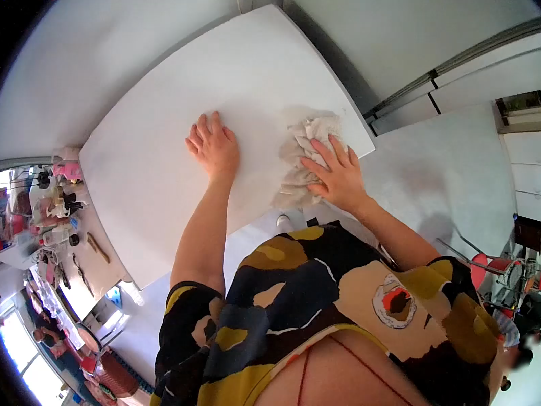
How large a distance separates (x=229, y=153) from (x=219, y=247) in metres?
0.197

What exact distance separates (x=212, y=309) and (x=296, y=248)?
0.610 ft

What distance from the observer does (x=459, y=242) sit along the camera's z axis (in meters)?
1.274

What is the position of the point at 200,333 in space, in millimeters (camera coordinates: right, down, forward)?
(-80, 140, 185)

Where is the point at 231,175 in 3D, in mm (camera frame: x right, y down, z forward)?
(-80, -56, 421)

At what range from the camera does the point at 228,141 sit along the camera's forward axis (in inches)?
16.74

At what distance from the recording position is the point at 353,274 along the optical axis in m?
0.240

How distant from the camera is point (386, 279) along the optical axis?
0.219 metres

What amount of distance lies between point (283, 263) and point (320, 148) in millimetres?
247

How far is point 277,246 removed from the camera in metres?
0.370

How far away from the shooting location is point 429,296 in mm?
198

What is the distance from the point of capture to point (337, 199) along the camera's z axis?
16.20 inches

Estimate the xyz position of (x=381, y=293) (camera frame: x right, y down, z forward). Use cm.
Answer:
(12.5, 10.5, 19.8)

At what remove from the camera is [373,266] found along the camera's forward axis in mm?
248

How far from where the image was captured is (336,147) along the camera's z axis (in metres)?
0.415
